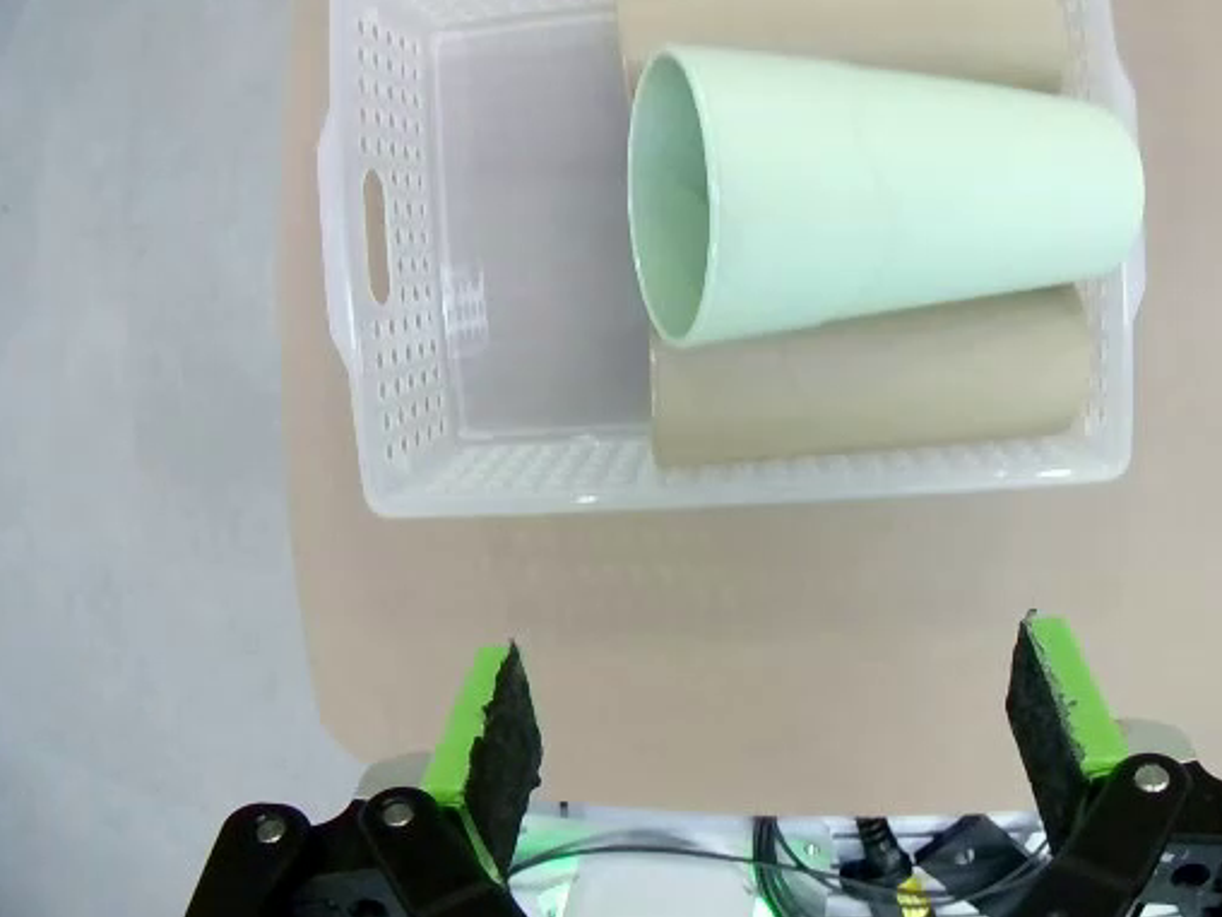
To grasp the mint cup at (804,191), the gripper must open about 7.1 cm.
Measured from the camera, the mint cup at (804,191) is 21.7 cm away.
